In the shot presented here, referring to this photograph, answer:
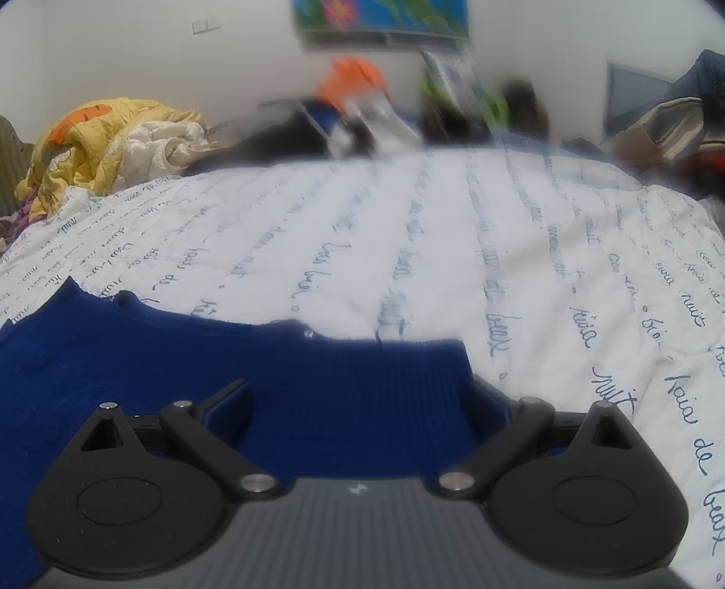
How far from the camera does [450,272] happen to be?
0.774 ft

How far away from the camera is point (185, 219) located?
14.71 inches

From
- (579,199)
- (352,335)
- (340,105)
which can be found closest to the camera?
(352,335)

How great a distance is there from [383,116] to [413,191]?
343mm

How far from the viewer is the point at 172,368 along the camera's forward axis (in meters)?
0.142

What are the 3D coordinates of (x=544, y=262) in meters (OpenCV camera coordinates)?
(0.148, -0.035, 0.239)

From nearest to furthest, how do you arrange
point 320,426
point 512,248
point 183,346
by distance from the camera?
point 320,426 < point 183,346 < point 512,248

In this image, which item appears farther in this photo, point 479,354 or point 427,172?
point 427,172

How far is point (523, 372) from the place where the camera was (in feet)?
0.521

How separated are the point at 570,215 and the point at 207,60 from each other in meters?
2.136

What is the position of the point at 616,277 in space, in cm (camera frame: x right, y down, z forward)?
(21.2, -2.3, 21.8)

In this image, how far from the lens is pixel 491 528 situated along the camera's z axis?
0.043 m

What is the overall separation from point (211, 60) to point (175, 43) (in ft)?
0.947

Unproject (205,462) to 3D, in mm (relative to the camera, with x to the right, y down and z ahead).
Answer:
(-32, 33, 61)

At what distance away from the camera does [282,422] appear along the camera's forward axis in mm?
122

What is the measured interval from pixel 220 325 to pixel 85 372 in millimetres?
83

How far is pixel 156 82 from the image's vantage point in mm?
1438

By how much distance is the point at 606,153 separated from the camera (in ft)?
3.820

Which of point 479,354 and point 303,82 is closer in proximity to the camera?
point 479,354

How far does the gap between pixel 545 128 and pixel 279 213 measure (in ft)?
8.105

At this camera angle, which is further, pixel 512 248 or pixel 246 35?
pixel 246 35

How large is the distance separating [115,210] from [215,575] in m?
0.630

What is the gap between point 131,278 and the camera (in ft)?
0.879
